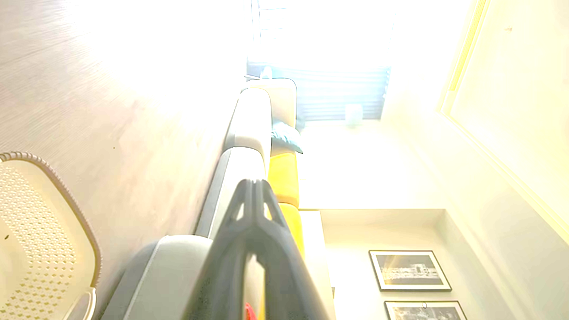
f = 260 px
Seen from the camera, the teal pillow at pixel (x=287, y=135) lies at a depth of 2.93m.
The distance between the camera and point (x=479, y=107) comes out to 3.02m.
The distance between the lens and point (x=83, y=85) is 0.60m.
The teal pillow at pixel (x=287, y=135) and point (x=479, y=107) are 2.16m apart.
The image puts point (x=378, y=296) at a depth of 2.31m.
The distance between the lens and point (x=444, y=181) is 3.13m.
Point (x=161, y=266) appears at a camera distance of 0.69m.
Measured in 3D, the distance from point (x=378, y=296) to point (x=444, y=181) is 1.61m.
